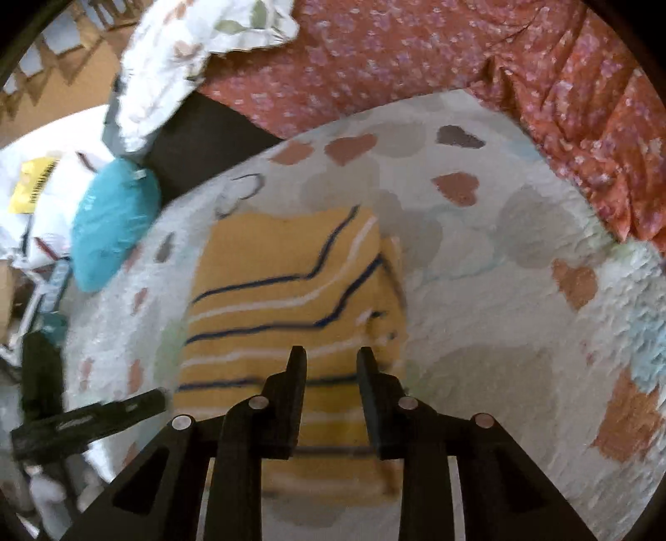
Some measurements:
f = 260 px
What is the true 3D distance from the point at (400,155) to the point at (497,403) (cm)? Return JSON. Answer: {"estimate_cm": 31.6}
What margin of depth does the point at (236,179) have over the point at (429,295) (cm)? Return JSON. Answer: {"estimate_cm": 24.3}
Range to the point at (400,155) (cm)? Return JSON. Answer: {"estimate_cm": 31.3}
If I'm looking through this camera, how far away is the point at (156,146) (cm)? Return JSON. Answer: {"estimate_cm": 46.7}
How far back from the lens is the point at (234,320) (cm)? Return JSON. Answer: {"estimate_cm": 19.4}
